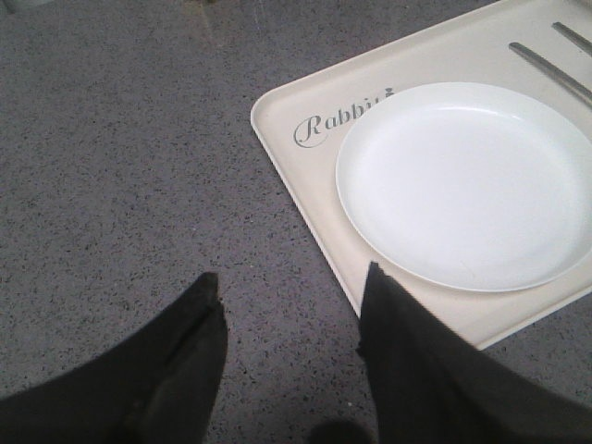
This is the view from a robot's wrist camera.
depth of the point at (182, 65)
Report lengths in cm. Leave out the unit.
46.0
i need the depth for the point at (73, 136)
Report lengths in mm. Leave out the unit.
416
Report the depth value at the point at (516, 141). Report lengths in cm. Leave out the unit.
35.6
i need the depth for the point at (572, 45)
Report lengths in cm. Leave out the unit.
41.4
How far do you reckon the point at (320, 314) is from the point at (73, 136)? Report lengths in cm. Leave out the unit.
28.2
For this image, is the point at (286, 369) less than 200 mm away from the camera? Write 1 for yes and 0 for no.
0
